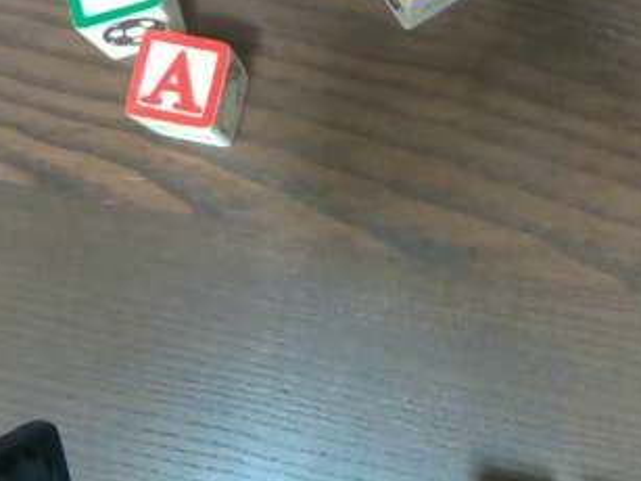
- How far should the jaws open to grab the red-bordered cube at <191, 78>? Reply in plain English.
- My estimate is 3.6 cm.
